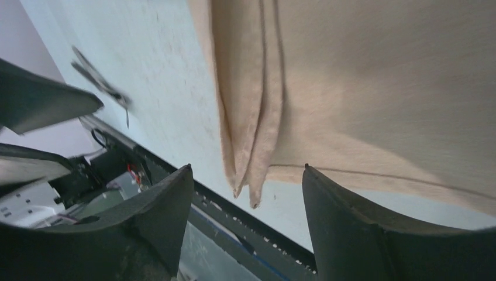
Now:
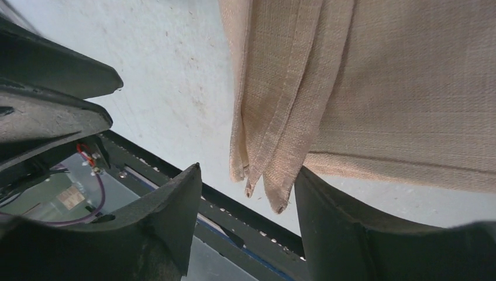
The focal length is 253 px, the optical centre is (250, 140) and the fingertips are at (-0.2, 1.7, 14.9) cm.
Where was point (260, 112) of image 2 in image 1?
[240, 135]
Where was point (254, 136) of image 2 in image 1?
[237, 153]
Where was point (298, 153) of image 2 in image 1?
[264, 163]
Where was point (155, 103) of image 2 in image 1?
[181, 131]
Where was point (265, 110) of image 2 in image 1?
[242, 134]
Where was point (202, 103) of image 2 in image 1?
[211, 130]
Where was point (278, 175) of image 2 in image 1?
[253, 181]
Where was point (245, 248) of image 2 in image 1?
[255, 255]
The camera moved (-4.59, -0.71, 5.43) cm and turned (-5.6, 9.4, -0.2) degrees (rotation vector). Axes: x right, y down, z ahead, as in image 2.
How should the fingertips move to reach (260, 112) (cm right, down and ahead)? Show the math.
In image 1: (240, 135)
Lens distortion: small
Without the rotation = (240, 135) rotated by (5.6, -9.4, 0.2) degrees = (198, 110)
Parallax in x = 198 - 260 = -62 px
Pixels from centre = 198 - 250 = -52 px
Depth = (focal length * move right - pixels from centre * move ahead) / parallax = (253 * (-4.59) - (-52) * 5.43) / (-62) = (-1161.27 - (-282.36)) / (-62) = -878.91 / (-62) = 14.2 cm
Right of the camera = (x - centre x) * depth / focal length = (260 - 250) * 14.2 / 253 = 0.6 cm
Down from the camera = (y - centre y) * depth / focal length = (112 - 140) * 14.2 / 253 = -1.6 cm
Offset = (right, down, depth) - fingertips = (0.6, -1.6, 14.2) - (-0.2, 1.7, 14.9) = (0.8, -3.3, -0.7) cm
If I closed now, would that point be between the fingertips? no
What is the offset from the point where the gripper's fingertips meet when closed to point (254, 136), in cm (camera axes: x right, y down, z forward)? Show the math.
In image 1: (237, 153)
Lens distortion: small
Without the rotation = (237, 153) rotated by (5.6, -9.4, 0.2) degrees = (195, 128)
Parallax in x = 195 - 254 = -59 px
Pixels from centre = 195 - 250 = -55 px
Depth = (focal length * move right - pixels from centre * move ahead) / parallax = (253 * (-4.59) - (-55) * 5.43) / (-59) = (-1161.27 - (-298.65)) / (-59) = -862.62 / (-59) = 14.6 cm
Right of the camera = (x - centre x) * depth / focal length = (254 - 250) * 14.6 / 253 = 0.2 cm
Down from the camera = (y - centre y) * depth / focal length = (136 - 140) * 14.6 / 253 = -0.2 cm
Offset = (right, down, depth) - fingertips = (0.2, -0.2, 14.6) - (-0.2, 1.7, 14.9) = (0.4, -1.9, -0.3) cm
If I closed now, would that point be between the fingertips? maybe
